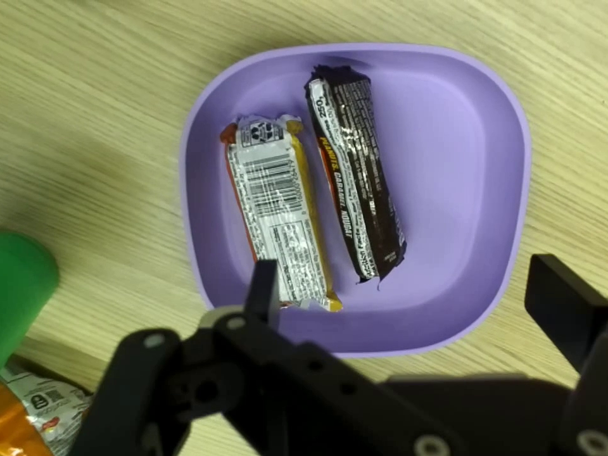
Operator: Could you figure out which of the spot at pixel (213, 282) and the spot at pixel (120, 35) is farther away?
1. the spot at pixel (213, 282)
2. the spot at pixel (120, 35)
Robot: 1
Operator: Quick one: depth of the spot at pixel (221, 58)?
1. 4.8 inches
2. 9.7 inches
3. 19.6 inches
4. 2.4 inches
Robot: 2
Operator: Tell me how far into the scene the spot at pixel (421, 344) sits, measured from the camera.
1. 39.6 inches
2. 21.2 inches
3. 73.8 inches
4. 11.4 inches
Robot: 4
